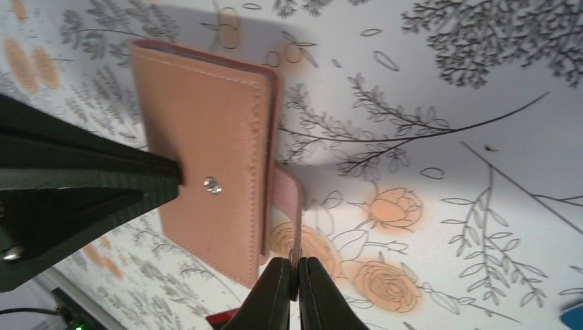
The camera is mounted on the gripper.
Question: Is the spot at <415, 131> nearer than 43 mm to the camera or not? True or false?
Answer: False

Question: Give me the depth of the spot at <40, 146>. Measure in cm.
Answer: The distance from the camera to the spot at <40, 146> is 10.5 cm.

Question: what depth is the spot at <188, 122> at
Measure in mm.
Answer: The range from the camera to the spot at <188, 122> is 122 mm.

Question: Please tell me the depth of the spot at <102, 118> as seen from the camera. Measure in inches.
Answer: The spot at <102, 118> sits 7.6 in from the camera.

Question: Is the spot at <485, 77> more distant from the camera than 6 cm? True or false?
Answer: True

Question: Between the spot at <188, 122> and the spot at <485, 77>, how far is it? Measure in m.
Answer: The distance of the spot at <485, 77> from the spot at <188, 122> is about 0.104 m.

